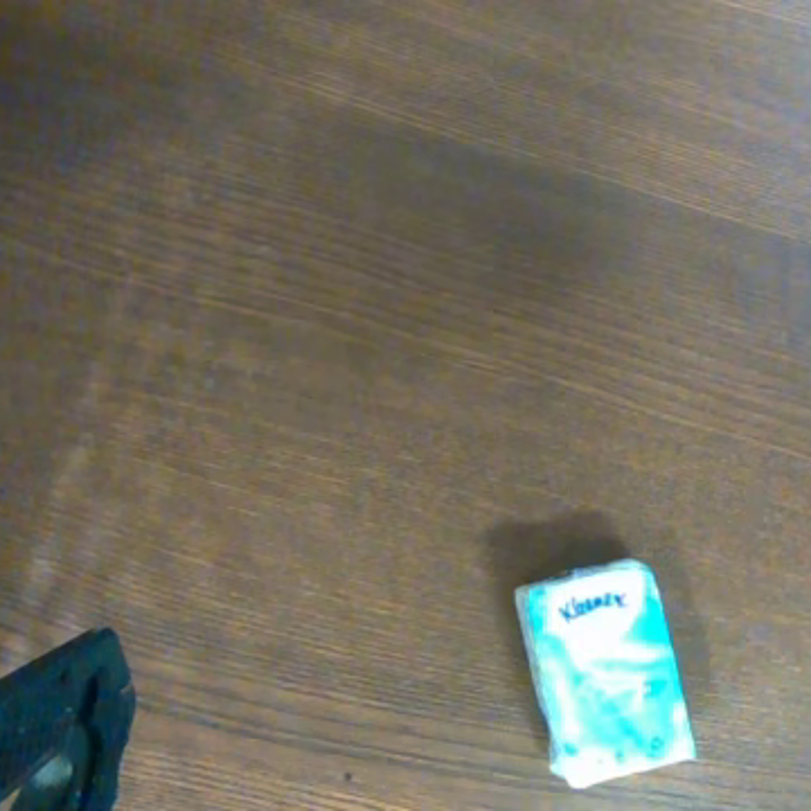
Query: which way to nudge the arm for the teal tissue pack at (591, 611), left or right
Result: right
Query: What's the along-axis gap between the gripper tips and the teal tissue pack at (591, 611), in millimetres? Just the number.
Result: 146
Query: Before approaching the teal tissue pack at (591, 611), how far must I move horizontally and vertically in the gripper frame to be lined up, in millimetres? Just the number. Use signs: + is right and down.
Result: [36, 121]
